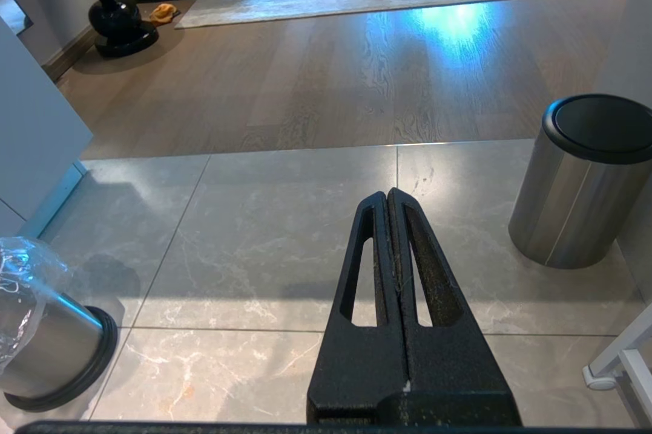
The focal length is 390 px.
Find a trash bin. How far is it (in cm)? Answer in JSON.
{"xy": [603, 136], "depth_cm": 66.5}
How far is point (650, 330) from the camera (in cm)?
52.8
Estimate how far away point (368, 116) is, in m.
1.241
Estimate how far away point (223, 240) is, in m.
0.977
